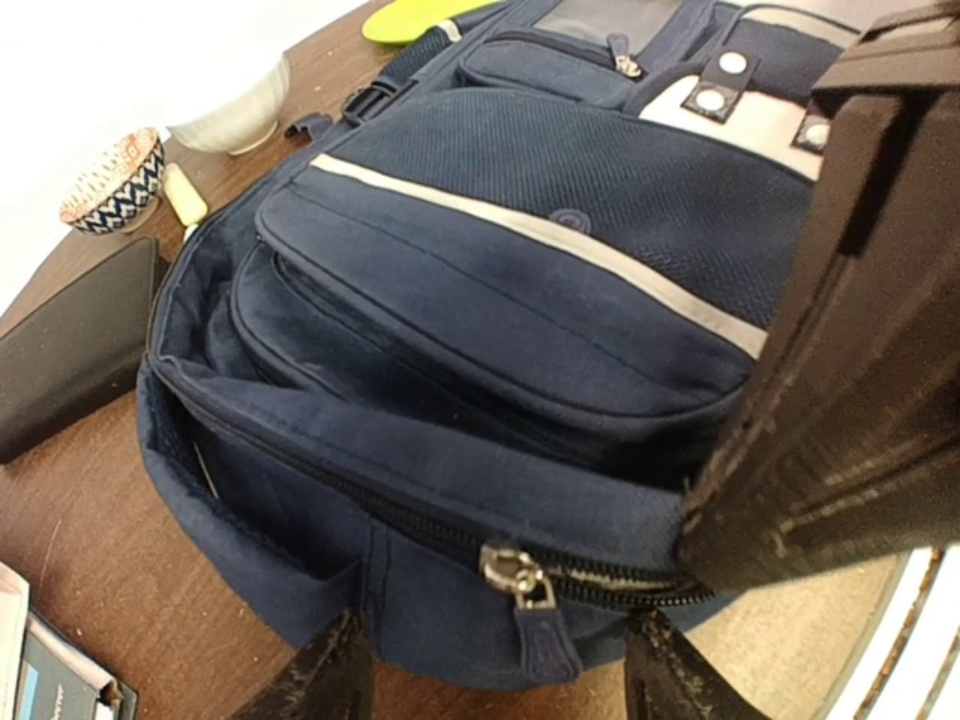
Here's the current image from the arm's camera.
Relative to the gripper's fingertips, the more distant of the bag @ (447,366) and the patterned bowl @ (114,194) is the patterned bowl.
In the image, the white bowl @ (242,123) is, relative to the bag @ (447,366), on the left.
Pushing the bag @ (447,366) to the white bowl @ (242,123) moves it, in depth from the camera, farther
The white bowl @ (242,123) is the target; the vertical direction the bag @ (447,366) needs to travel in the image is up.
